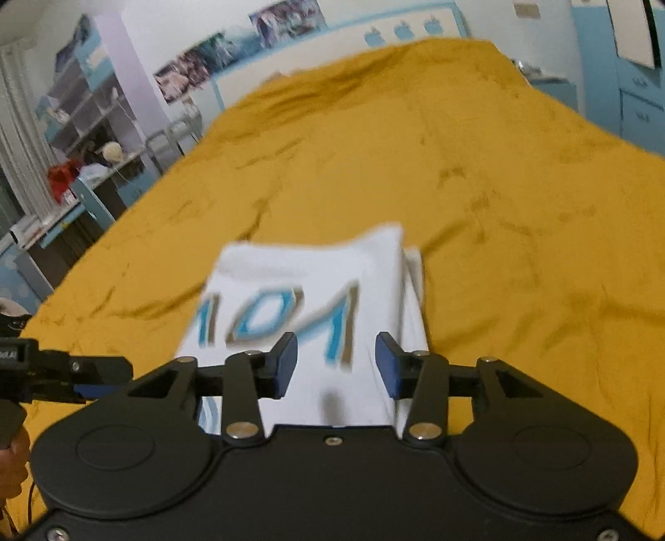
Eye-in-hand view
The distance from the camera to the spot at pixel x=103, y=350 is 350 millimeters.
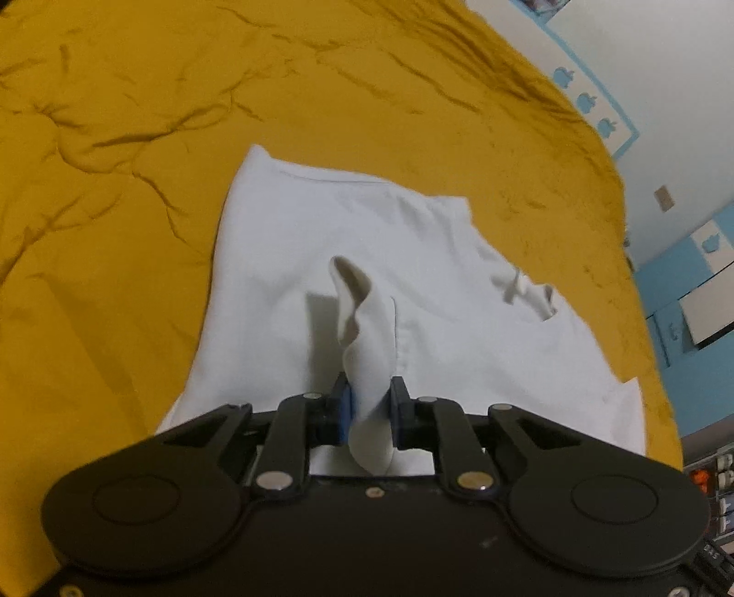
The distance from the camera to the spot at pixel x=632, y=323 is 594 millimeters.
